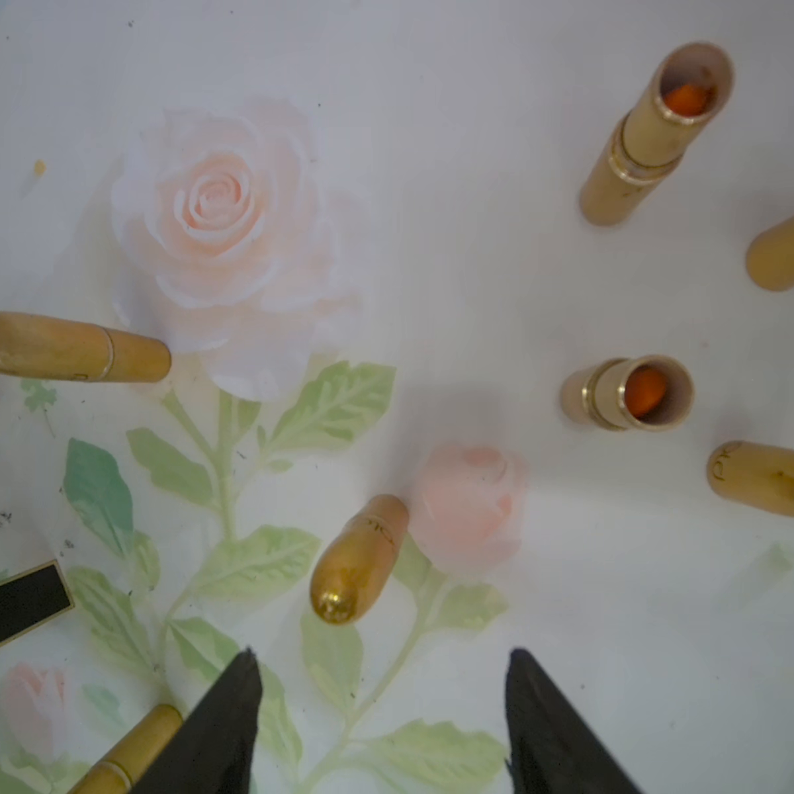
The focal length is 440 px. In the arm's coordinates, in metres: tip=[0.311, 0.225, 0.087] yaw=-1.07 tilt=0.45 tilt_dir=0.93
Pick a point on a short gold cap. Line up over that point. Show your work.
Short gold cap: at (358, 556)
Where the gripper would land: (424, 541)
Error right in the image ≈ -0.010 m
Error up in the image ≈ 0.015 m, ignoring height (the point only appears below the landing spot because of the viewpoint)
Image right, in the arm's axes = (cos(yaw), sin(yaw)) = (cos(-1.07), sin(-1.07)) = (0.480, -0.877)
Image up, in the arm's axes = (-sin(yaw), cos(yaw)) = (0.877, 0.480)
Move = error right × image right + error up × image up = -0.010 × (0.480, -0.877) + 0.015 × (0.877, 0.480) = (0.008, 0.016) m
Target = tip + move = (0.311, 0.225) + (0.008, 0.016) = (0.319, 0.241) m
Length of the move = √(0.008² + 0.016²) = 0.018 m
Lined up already (within 0.02 m)? 0.018 < 0.02, so yes
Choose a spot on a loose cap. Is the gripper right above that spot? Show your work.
Loose cap: at (778, 479)
Where the gripper would land: (424, 541)
Error right in the image ≈ 0.102 m
Error up in the image ≈ 0.033 m
Image right, in the arm's axes = (cos(yaw), sin(yaw)) = (cos(-1.07), sin(-1.07)) = (0.480, -0.877)
Image up, in the arm's axes = (-sin(yaw), cos(yaw)) = (0.877, 0.480)
Move = error right × image right + error up × image up = 0.102 × (0.480, -0.877) + 0.033 × (0.877, 0.480) = (0.078, -0.074) m
Target = tip + move = (0.311, 0.225) + (0.078, -0.074) = (0.389, 0.151) m
Length of the move = √(0.078² + (-0.074)²) = 0.108 m
Lined up (within 0.02 m)? 0.108 ≥ 0.02, so no
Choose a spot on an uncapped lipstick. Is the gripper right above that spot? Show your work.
Uncapped lipstick: at (629, 395)
Where the gripper would land: (424, 541)
Error right in the image ≈ 0.055 m
Error up in the image ≈ 0.054 m
Image right, in the arm's axes = (cos(yaw), sin(yaw)) = (cos(-1.07), sin(-1.07)) = (0.480, -0.877)
Image up, in the arm's axes = (-sin(yaw), cos(yaw)) = (0.877, 0.480)
Move = error right × image right + error up × image up = 0.055 × (0.480, -0.877) + 0.054 × (0.877, 0.480) = (0.074, -0.022) m
Target = tip + move = (0.311, 0.225) + (0.074, -0.022) = (0.385, 0.203) m
Length of the move = √(0.074² + (-0.022)²) = 0.077 m
Lined up (within 0.02 m)? 0.077 ≥ 0.02, so no
